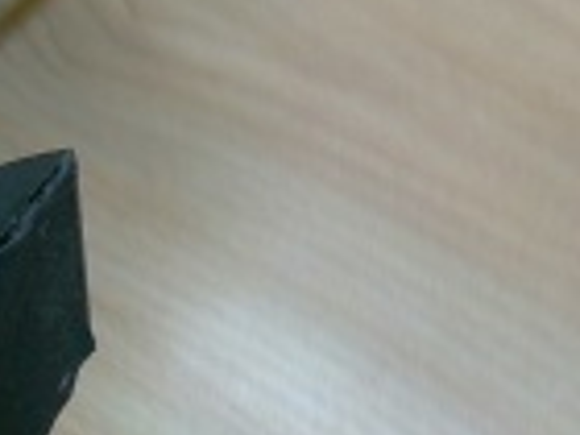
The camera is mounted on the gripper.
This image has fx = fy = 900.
I'd like the distance from the camera to the spot at pixel (490,412). Measure in inches. A rough figure will do.
Answer: 9 in
Less than 7.9 in between the lens and the spot at pixel (300,84)?
Answer: no
I wonder if the spot at pixel (457,60) is further away from the camera than the spot at pixel (524,358).
Answer: yes
